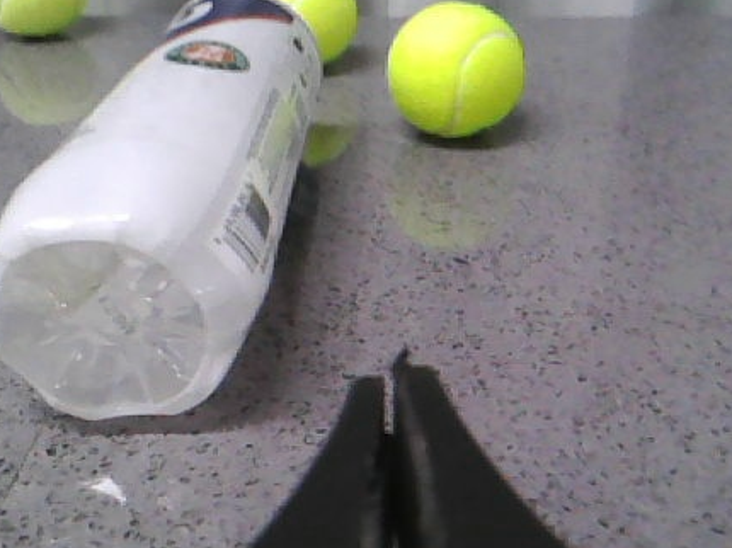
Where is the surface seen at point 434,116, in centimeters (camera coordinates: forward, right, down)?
(39.3, 3.3, -7.5)

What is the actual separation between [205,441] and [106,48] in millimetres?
388

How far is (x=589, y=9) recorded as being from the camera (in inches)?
24.70

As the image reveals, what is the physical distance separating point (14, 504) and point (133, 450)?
0.03 meters

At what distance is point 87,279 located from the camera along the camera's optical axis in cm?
21.2

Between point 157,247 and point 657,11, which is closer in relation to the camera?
point 157,247

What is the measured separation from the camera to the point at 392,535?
0.300 feet

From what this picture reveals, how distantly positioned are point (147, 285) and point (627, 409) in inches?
5.49

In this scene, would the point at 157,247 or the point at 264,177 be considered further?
the point at 264,177

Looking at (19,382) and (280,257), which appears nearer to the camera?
(19,382)

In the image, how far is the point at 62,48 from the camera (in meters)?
0.55

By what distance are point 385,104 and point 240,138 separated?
0.712ft

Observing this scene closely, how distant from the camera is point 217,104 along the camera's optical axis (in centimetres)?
26.0

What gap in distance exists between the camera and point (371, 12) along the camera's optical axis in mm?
636

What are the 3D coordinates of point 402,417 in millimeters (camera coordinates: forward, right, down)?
(99, 4, 17)

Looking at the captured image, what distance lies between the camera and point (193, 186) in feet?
0.73

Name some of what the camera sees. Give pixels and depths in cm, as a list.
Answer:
- can (172, 216): 21.1 cm

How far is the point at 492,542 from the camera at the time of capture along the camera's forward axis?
75 millimetres
